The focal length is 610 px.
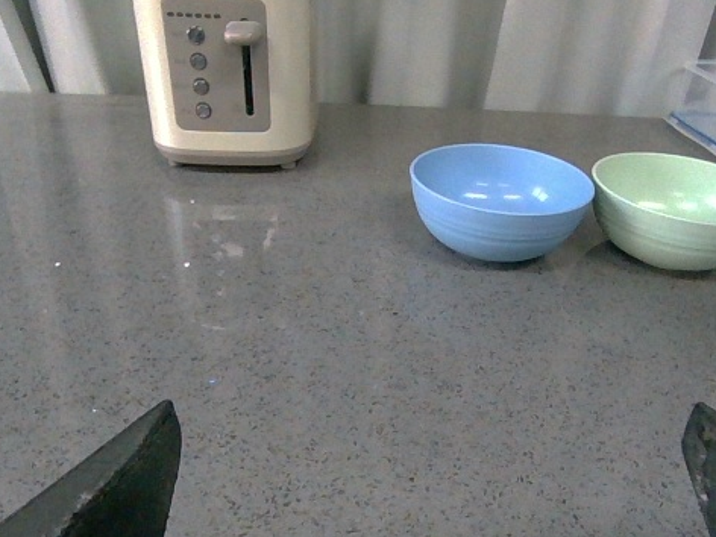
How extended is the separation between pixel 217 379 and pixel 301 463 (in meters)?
0.07

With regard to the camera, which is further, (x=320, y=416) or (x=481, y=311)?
(x=481, y=311)

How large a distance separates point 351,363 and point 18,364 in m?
0.18

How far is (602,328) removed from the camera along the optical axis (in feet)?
1.25

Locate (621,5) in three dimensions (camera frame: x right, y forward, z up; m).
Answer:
(0.317, 0.732, 0.316)

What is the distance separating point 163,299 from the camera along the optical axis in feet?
1.28

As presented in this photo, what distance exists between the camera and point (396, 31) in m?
0.75

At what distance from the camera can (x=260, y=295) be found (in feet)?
1.31

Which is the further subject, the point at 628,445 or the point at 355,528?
the point at 628,445

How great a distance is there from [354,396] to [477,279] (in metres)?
0.15

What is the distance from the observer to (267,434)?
0.29 metres

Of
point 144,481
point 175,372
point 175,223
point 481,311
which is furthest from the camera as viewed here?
point 175,223

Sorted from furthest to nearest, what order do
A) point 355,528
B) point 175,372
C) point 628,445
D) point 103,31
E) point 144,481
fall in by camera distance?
point 103,31
point 175,372
point 628,445
point 355,528
point 144,481

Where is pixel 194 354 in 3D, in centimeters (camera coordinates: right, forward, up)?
(-9.3, 34.4, -4.9)

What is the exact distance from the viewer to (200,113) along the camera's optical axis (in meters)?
0.54

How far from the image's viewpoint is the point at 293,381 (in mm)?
325

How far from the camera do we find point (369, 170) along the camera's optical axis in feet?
1.96

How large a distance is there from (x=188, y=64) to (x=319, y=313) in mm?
271

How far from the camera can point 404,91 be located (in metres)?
0.79

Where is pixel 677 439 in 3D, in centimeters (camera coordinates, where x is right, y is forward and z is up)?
(16.1, 29.7, -8.6)

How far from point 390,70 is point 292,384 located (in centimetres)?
55.5

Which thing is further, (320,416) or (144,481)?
(320,416)

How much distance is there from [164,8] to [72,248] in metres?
0.21
